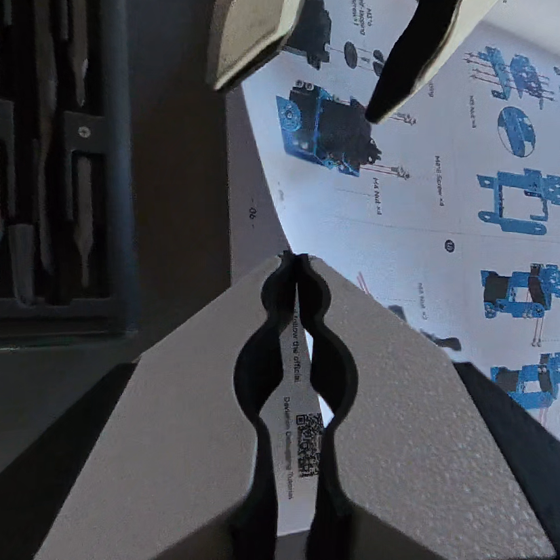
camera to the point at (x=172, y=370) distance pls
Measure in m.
0.095 m
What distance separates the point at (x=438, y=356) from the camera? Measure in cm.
9.6 cm
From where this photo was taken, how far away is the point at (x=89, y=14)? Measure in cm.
12.6 cm
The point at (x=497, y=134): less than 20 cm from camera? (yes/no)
No
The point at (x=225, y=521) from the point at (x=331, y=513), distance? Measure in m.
0.015 m
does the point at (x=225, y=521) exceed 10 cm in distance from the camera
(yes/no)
No
